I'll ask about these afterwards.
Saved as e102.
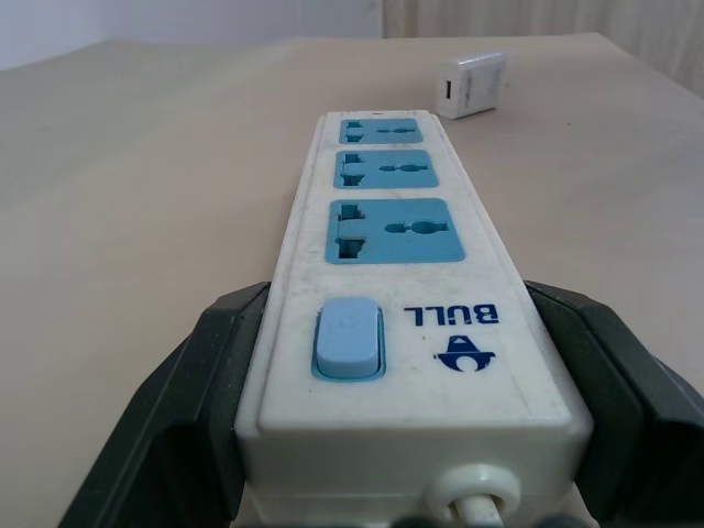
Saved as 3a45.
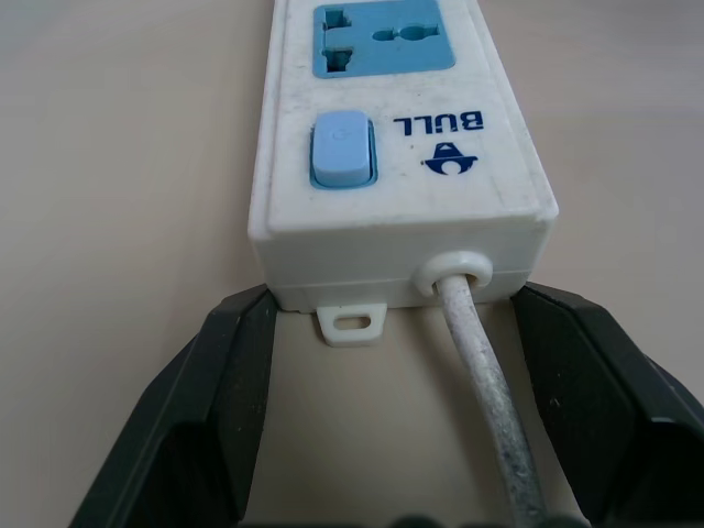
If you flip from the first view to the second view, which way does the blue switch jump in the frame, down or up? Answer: up
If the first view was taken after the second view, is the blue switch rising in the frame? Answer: no
